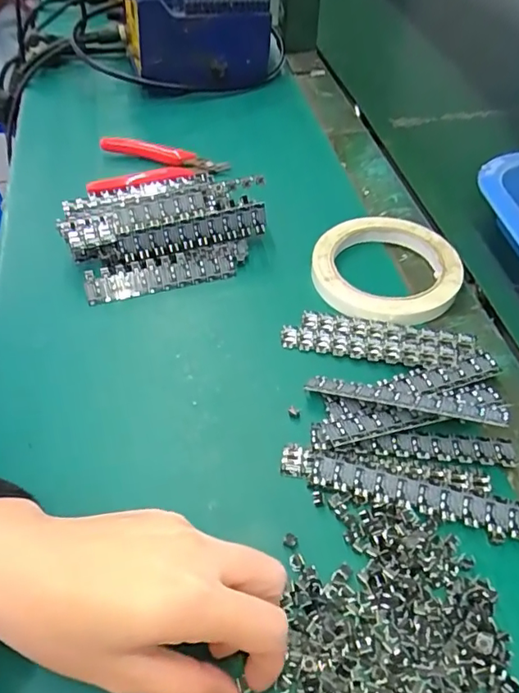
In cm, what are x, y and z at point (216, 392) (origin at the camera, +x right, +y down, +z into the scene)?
(-2.7, 2.9, 32.9)

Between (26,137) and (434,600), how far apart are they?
0.669 meters

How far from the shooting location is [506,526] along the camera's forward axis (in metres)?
0.266

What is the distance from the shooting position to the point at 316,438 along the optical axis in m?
0.298

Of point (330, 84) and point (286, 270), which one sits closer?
point (286, 270)

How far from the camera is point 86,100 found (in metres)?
0.593

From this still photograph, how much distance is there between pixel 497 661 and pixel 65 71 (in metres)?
0.683

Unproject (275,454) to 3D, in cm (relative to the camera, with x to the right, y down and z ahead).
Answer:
(0.9, 6.2, 29.9)

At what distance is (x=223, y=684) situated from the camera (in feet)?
0.676

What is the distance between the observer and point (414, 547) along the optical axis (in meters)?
0.258

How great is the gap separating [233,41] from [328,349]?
1.368 ft

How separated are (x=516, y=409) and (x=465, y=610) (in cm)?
13.1

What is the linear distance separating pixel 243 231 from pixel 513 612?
0.955 ft

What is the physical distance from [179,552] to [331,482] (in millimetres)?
107

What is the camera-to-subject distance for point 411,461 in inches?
11.39

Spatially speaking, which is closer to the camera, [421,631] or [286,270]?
[421,631]

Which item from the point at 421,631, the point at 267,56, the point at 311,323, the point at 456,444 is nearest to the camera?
the point at 421,631

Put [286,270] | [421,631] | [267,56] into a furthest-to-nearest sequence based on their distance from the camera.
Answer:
[267,56] > [286,270] > [421,631]

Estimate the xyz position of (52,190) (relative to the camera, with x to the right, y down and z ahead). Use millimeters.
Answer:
(-286, -211, 727)

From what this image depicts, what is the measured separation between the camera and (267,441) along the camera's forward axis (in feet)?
1.010

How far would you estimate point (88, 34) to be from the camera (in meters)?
0.606

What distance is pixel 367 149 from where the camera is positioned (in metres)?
0.526

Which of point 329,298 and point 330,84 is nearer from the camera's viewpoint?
point 329,298
